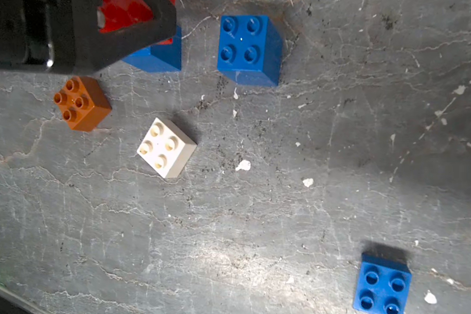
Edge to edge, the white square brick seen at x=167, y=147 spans 3.6 cm.
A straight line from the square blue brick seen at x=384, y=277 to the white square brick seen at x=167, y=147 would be 17.8 cm long.
